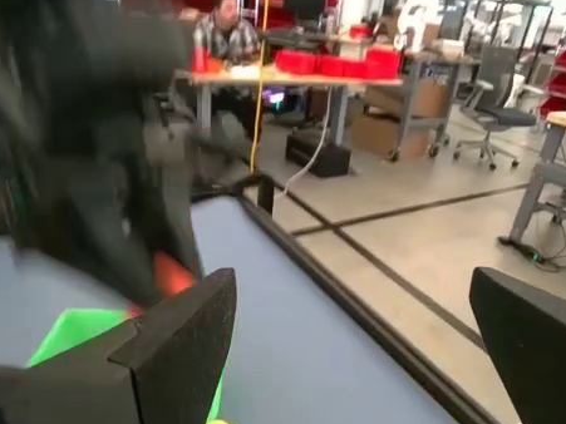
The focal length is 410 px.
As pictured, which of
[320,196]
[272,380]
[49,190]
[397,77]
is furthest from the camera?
[397,77]

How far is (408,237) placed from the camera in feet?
7.712

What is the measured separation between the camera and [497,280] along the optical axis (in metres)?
0.090

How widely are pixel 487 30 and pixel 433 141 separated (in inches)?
72.78

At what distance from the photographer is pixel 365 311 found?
476mm

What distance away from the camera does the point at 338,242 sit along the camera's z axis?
2215 millimetres

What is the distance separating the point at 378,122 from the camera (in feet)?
11.654

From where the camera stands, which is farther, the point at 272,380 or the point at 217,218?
the point at 217,218

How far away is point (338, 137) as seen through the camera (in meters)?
3.283

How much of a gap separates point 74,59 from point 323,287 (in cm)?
41.1

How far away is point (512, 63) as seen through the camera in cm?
361.1

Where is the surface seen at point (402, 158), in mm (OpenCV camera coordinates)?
(1090, -485, 3611)

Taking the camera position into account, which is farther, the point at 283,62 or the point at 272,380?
the point at 283,62

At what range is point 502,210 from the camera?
2.851 m

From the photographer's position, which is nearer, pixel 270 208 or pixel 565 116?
pixel 270 208

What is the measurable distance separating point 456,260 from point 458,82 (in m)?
2.210

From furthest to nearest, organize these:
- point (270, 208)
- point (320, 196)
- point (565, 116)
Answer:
1. point (320, 196)
2. point (565, 116)
3. point (270, 208)

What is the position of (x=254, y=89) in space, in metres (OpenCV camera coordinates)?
(-0.190, -0.835, 2.786)

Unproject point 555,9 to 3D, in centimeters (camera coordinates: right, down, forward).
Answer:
(305.7, -227.8, 427.7)

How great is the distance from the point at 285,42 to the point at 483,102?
1.953m

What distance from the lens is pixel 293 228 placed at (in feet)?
7.561

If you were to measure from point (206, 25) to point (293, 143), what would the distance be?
3.764 ft

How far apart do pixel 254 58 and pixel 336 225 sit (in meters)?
1.245
